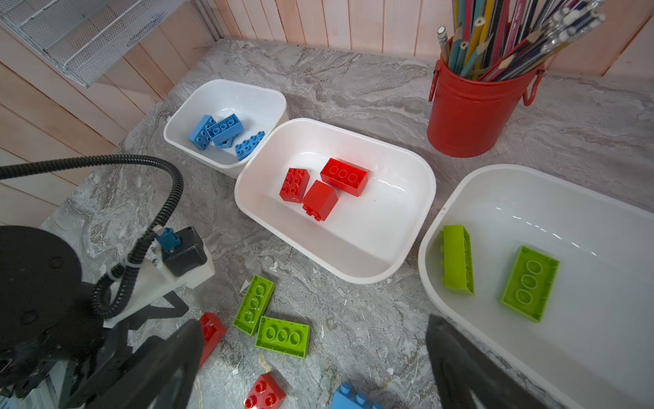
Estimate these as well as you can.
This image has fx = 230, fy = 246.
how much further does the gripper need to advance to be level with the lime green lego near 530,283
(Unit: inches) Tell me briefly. About 4.5 inches along the axis.
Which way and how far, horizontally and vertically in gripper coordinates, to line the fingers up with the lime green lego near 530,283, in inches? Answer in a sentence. Shift 8.6 inches right and 3.4 inches down.
